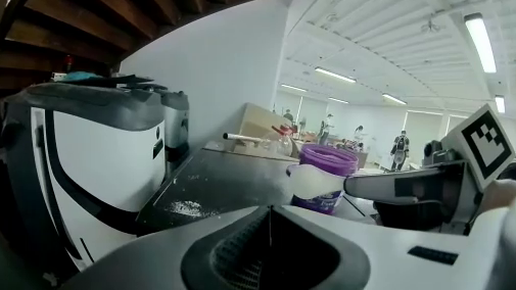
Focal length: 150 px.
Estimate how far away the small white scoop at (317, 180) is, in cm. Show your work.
Actual size ≈ 3.8 cm
Edge pixels: (317, 167), (317, 196)
Size in pixels = 196 − 167 = 29 px
Depth = focal length × actual size / size in pixels = 150 × 3.8 / 29 = 19.7 cm
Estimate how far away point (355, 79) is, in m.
4.009
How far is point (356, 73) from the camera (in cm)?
367.1
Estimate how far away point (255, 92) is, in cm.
164.3
